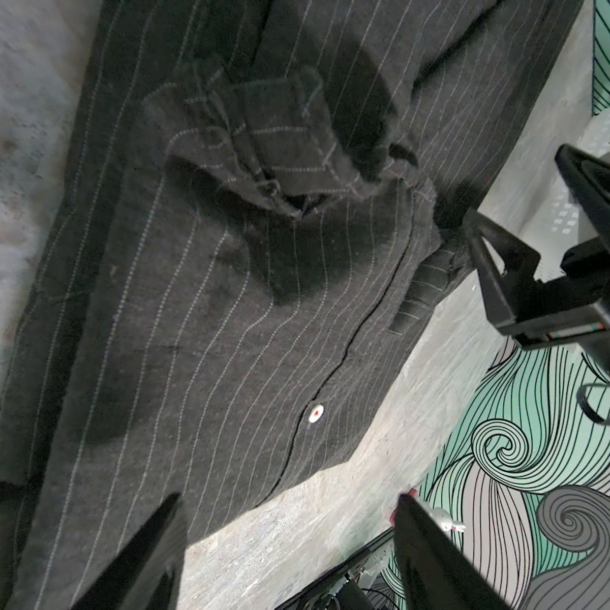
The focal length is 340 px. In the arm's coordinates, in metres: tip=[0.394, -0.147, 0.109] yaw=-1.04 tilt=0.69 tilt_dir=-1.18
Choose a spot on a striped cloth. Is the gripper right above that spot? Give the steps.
Striped cloth: at (292, 141)
Spot straight below the gripper: (208, 407)
Offset right in the picture ≈ 0.023 m
Offset up in the picture ≈ 0.082 m
Picture right, in the arm's axes = (cos(yaw), sin(yaw)) = (cos(-1.04), sin(-1.04)) = (0.506, -0.862)
Picture up, in the arm's axes = (-sin(yaw), cos(yaw)) = (0.862, 0.506)
Move = offset right × picture right + offset up × picture up = 0.023 × (0.506, -0.862) + 0.082 × (0.862, 0.506) = (0.082, 0.022) m
Goal = tip + move = (0.394, -0.147) + (0.082, 0.022) = (0.476, -0.125) m
Length of the move = √(0.082² + 0.022²) = 0.085 m
Lined up (within 0.02 m)? 0.085 ≥ 0.02, so no
